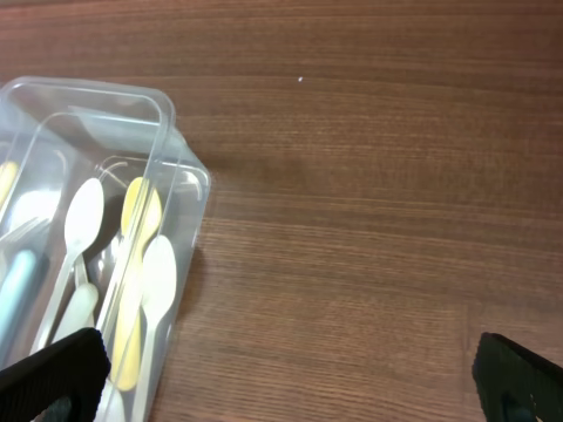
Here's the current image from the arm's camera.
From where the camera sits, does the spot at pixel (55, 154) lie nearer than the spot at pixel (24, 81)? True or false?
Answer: false
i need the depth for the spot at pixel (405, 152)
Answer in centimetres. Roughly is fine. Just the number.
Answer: 29
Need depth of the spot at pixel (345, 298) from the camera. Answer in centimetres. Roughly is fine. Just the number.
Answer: 27
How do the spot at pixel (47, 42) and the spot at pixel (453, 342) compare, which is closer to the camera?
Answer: spot at pixel (453, 342)
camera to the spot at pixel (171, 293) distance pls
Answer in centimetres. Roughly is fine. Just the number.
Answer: 28
